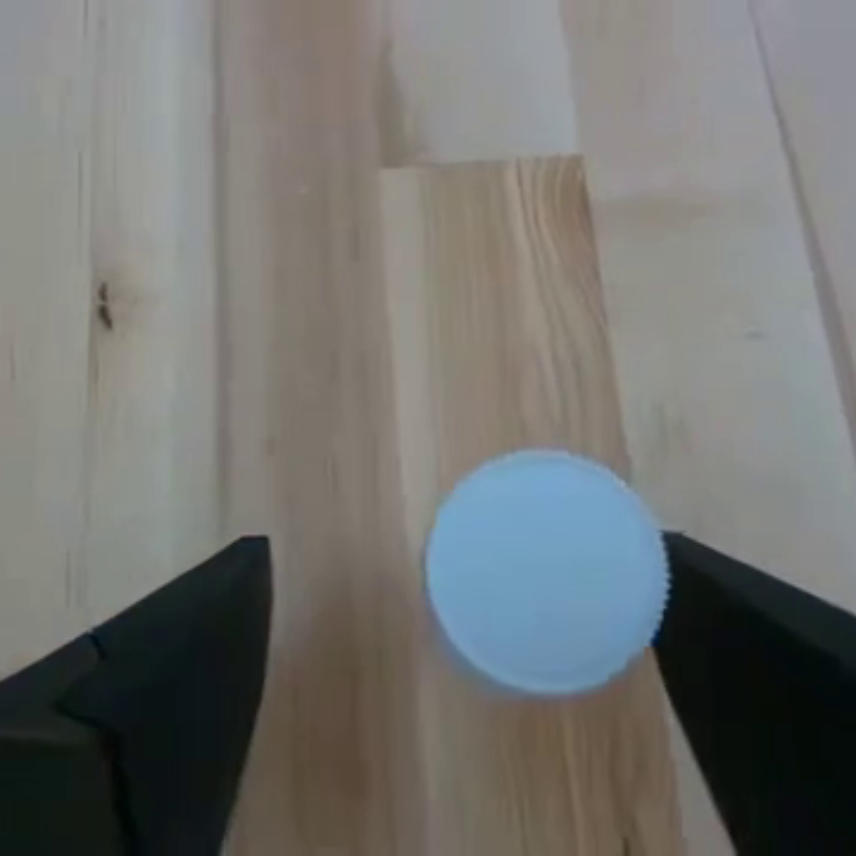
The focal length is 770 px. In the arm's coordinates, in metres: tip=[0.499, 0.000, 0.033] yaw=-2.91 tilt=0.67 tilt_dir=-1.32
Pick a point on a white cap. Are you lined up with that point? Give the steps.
White cap: pixel (545, 571)
Going straight down, the gripper lands at: (457, 570)
Offset right in the picture ~ 0.007 m
Offset up in the picture ~ -0.005 m
Picture right, in the arm's axes = (cos(yaw), sin(yaw)) = (cos(-2.91), sin(-2.91)) = (-0.973, -0.230)
Picture up, in the arm's axes = (-sin(yaw), cos(yaw)) = (0.230, -0.973)
Move = offset right * picture right + offset up * picture up = 0.007 * (-0.973, -0.230) + (-0.005) * (0.230, -0.973) = (-0.008, 0.003) m
New position = tip + move = (0.499, 0.000) + (-0.008, 0.003) = (0.491, 0.003) m
Distance to move = sqrt((-0.008)**2 + 0.003**2) = 0.009 m
Lined up (within 0.02 m)? 0.009 < 0.02, so yes
